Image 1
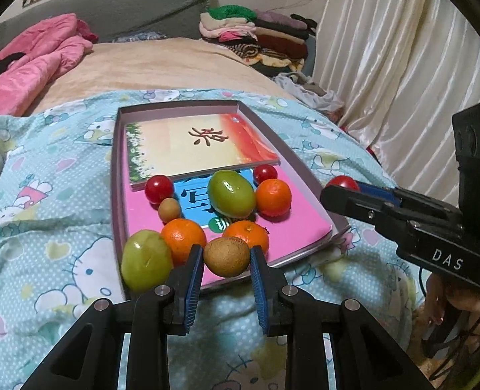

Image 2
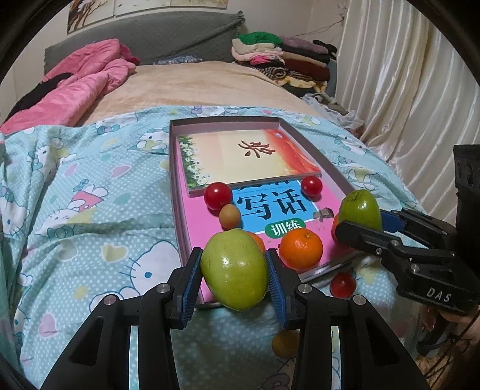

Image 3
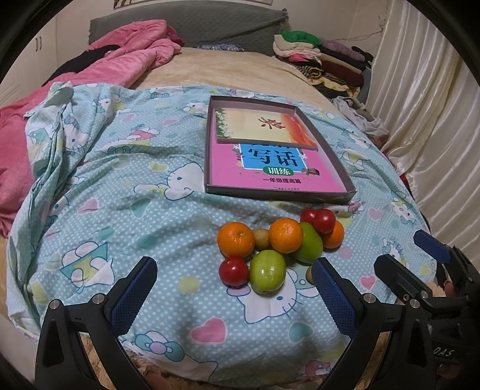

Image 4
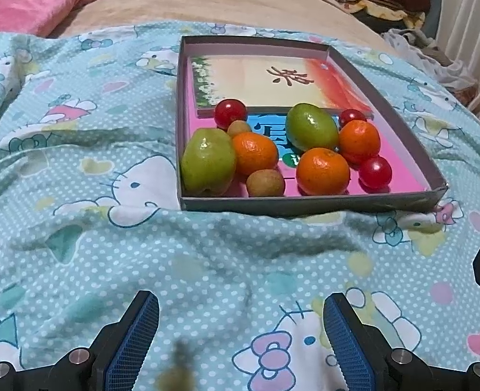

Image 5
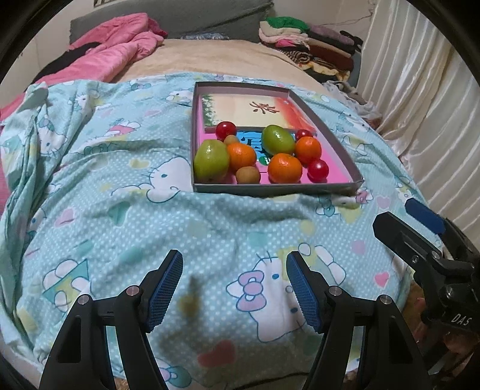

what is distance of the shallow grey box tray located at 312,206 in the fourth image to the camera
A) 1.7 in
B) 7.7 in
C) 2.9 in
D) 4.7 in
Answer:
B)
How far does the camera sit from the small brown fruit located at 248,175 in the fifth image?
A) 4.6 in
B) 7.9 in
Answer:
B)
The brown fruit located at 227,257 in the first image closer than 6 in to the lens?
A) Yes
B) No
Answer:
A)
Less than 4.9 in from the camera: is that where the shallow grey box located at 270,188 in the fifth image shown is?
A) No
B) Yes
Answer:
A)
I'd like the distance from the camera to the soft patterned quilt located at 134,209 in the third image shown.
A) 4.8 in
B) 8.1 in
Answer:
B)
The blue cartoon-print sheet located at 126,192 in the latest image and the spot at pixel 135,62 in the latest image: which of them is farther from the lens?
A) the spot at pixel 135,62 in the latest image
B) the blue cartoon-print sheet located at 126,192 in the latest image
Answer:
A)
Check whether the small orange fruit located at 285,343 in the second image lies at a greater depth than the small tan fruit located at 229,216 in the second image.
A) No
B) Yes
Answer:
A)
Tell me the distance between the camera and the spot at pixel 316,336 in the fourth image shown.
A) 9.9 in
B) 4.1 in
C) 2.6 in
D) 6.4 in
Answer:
D)
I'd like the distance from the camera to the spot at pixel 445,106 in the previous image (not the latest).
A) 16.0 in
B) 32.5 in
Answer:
A)
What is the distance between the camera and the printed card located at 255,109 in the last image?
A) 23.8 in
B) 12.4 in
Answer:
B)
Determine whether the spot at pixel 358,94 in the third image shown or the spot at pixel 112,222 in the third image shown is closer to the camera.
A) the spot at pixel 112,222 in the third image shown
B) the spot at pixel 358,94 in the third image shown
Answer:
A)
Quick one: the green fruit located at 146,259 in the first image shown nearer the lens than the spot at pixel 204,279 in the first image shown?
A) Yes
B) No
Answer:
A)
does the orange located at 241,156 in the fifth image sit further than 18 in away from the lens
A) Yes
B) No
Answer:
B)
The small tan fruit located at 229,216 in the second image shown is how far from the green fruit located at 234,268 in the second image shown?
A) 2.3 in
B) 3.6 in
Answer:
B)
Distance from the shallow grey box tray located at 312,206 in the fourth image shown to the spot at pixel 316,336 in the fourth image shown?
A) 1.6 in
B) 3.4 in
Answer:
B)
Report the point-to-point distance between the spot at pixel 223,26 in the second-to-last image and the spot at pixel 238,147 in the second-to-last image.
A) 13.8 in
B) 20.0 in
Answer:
A)
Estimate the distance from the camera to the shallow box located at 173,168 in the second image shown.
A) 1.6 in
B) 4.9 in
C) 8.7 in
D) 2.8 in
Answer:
C)
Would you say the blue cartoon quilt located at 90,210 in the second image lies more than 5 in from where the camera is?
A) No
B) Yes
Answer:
B)
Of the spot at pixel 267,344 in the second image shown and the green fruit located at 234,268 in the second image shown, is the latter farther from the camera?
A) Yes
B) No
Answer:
B)
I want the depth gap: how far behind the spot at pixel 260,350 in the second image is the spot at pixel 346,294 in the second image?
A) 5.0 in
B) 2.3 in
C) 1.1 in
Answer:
C)
